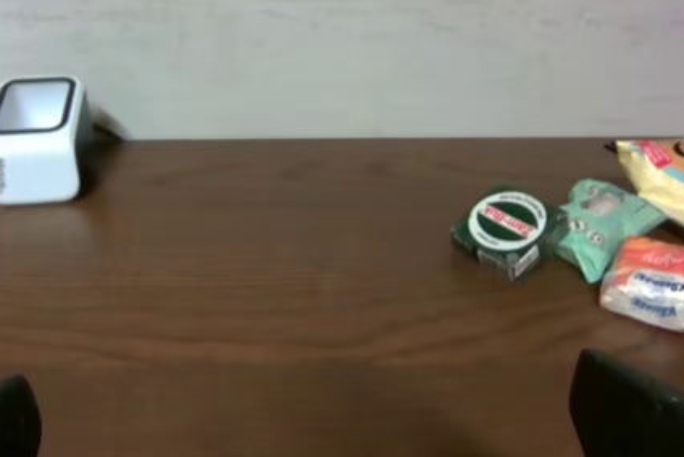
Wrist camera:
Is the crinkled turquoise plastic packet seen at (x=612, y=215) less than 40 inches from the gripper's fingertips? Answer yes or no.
yes
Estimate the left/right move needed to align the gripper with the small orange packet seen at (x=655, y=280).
It comes to 9.4 inches right.
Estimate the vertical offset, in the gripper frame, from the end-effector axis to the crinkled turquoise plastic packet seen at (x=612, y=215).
You'd move 3.8 inches down.
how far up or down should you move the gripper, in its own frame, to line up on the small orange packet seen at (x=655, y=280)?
Shift 4.2 inches down.
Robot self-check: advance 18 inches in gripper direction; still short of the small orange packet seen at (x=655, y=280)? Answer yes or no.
no
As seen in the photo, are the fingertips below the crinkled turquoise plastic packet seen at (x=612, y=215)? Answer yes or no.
Yes.
